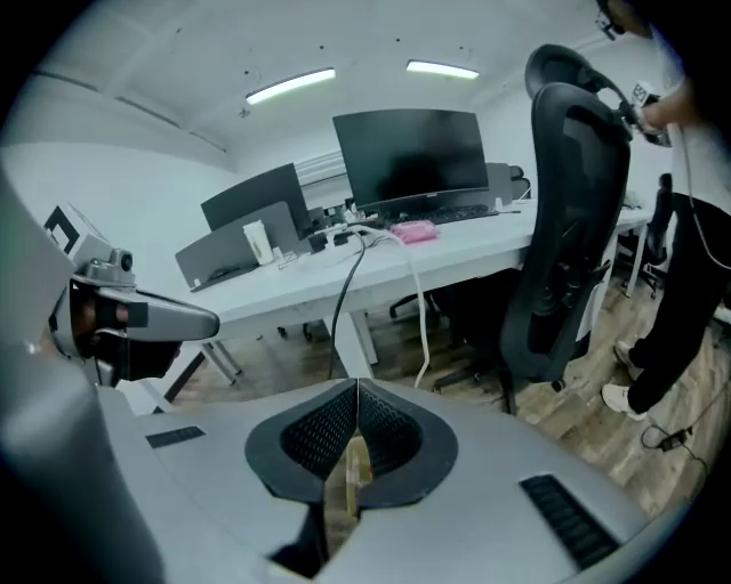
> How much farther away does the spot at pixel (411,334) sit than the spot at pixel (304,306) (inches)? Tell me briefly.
Looks like 34.9 in.
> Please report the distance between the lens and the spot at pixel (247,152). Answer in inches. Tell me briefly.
Estimated at 96.8 in.
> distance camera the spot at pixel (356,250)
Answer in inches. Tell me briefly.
Approximately 16.2 in.
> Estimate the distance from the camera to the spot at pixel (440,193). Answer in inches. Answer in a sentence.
I'd say 23.9 in.
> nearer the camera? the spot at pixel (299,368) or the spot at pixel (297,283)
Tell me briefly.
Closer: the spot at pixel (297,283)
